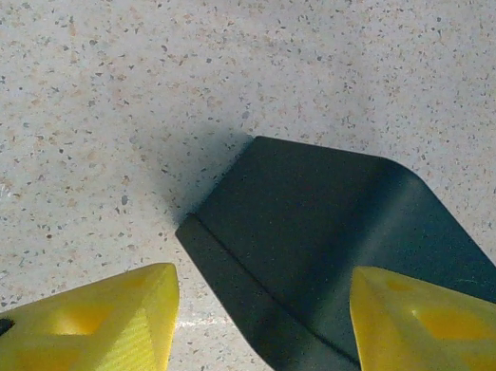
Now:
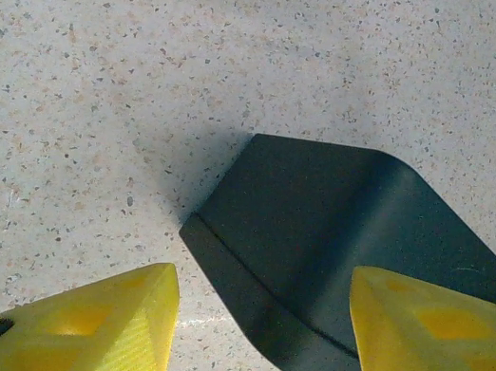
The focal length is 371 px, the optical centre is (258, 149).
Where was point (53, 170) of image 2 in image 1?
[47, 165]
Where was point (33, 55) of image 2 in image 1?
[31, 46]
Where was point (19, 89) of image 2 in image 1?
[15, 81]
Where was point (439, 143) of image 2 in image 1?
[436, 152]
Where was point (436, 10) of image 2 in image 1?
[438, 19]
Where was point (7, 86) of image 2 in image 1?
[2, 77]
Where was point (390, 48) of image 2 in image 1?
[391, 55]
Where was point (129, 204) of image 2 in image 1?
[124, 203]
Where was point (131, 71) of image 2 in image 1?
[131, 67]
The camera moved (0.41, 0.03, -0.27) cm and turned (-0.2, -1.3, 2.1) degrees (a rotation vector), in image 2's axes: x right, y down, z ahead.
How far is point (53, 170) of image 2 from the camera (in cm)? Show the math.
Same point in image 1: (47, 165)
Lens distortion: small
Without the rotation = (47, 165) rotated by (0.2, 1.3, -2.1) degrees = (59, 171)
Parallax in x = 59 - 53 = 6 px, too small to triangulate
Depth by eye ≈ 19.3 cm
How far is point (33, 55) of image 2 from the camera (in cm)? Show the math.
Same point in image 1: (31, 46)
Lens distortion: small
Without the rotation = (31, 46) rotated by (0.2, 1.3, -2.1) degrees = (39, 54)
Parallax in x = 39 - 33 = 6 px, too small to triangulate
Depth by eye ≈ 18.3 cm
